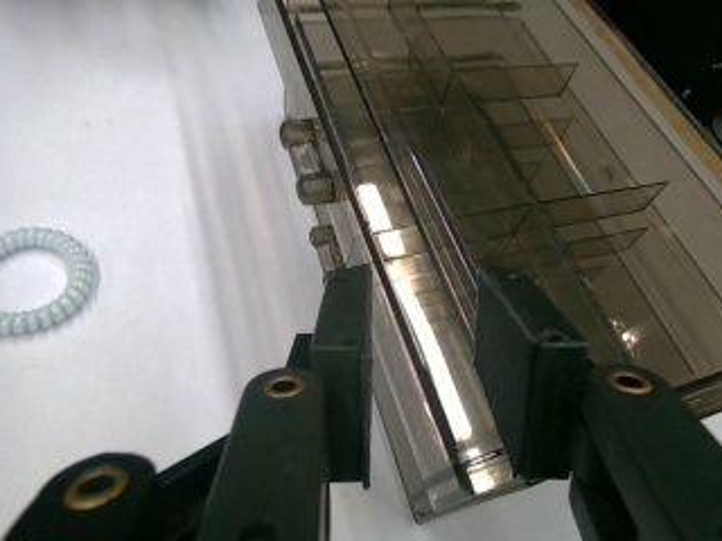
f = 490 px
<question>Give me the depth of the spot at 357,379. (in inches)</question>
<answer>2.9 in</answer>
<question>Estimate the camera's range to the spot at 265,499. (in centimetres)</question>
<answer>5.0 cm</answer>
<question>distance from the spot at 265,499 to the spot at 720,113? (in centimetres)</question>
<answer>211.9 cm</answer>
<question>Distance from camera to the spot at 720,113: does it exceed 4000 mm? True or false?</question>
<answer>False</answer>
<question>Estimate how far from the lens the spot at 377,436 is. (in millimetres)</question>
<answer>206 mm</answer>
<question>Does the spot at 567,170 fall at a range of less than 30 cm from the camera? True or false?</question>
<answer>True</answer>
